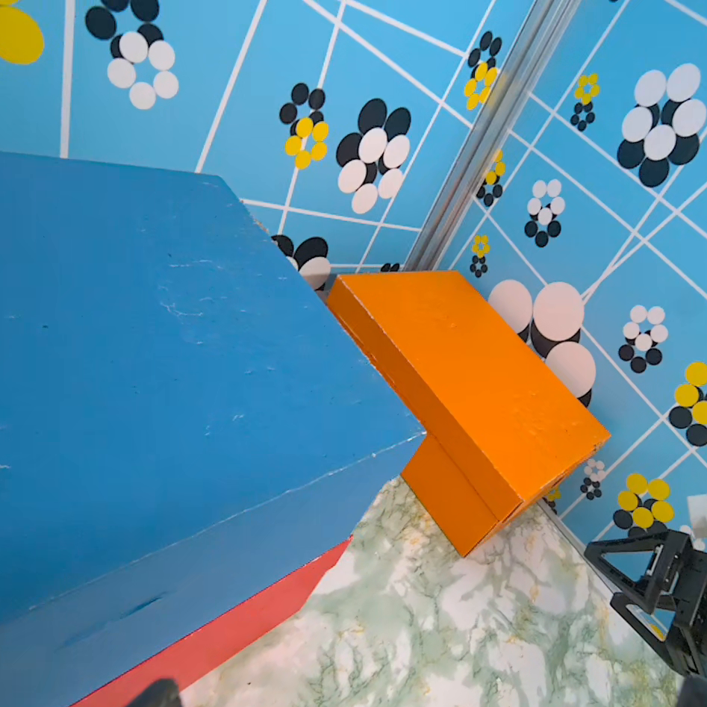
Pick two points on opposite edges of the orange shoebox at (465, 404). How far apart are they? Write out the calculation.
Actual span: about 33.4 cm
Endpoints: (366, 275), (538, 498)
Apparent span = sqrt((538 - 366)^2 + (498 - 275)^2) = 282 px
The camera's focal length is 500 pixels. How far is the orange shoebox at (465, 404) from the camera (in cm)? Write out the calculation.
Distance from the camera = focal length * actual span / apparent span = 500 * 33.4 / 282 = 59.2 cm
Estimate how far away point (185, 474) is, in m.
0.213
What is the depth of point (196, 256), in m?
0.307
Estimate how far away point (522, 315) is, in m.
0.763
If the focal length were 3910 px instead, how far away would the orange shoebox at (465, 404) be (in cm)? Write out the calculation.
Distance from the camera = focal length * actual span / apparent span = 3910 * 33.4 / 282 = 463.1 cm
